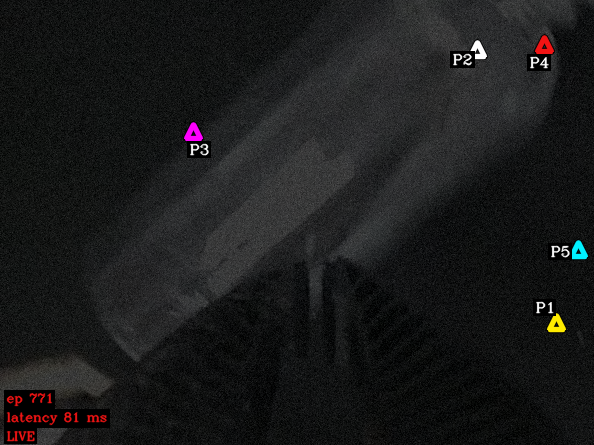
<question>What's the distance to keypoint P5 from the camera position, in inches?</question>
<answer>roughly 6.2 inches</answer>
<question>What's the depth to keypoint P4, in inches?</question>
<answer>roughly 5.4 inches</answer>
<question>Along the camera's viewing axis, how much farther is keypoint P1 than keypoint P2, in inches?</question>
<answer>roughly 1.1 inches</answer>
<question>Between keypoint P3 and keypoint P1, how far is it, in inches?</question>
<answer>roughly 3.9 inches</answer>
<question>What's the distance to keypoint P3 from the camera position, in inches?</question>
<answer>roughly 6.0 inches</answer>
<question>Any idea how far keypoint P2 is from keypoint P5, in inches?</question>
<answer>roughly 2.2 inches</answer>
